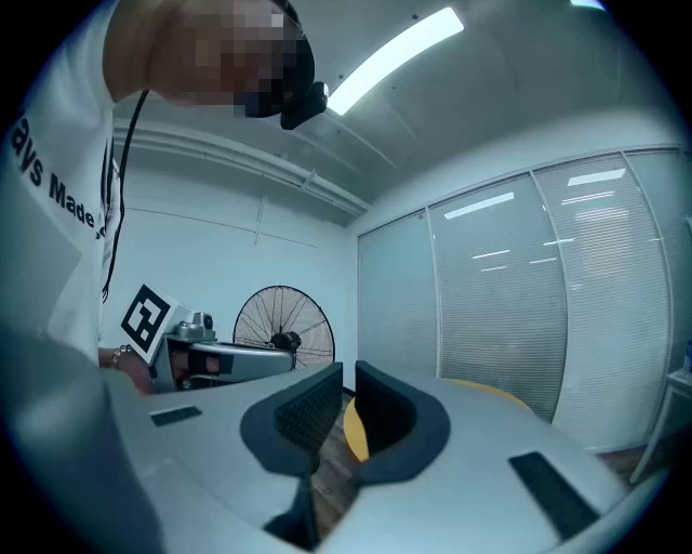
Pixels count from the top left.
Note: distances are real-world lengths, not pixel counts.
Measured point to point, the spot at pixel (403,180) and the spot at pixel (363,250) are 1077 mm apart.
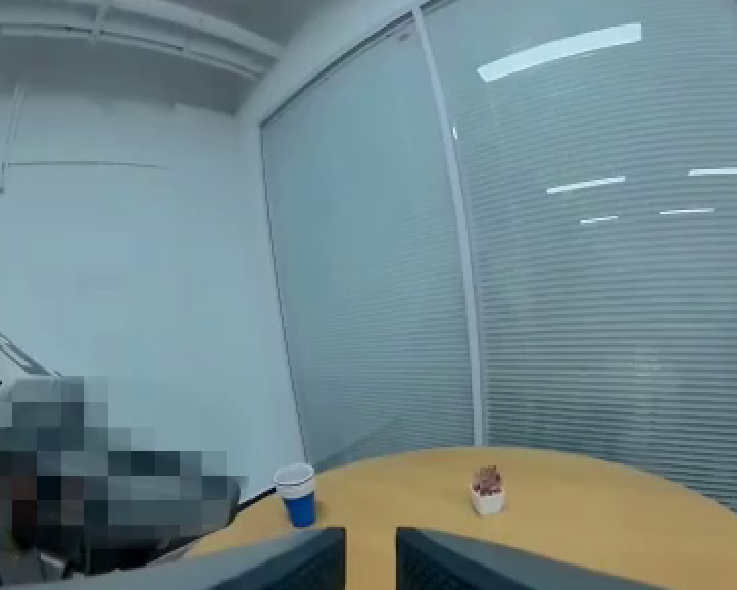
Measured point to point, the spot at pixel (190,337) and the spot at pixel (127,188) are 847 mm apart.
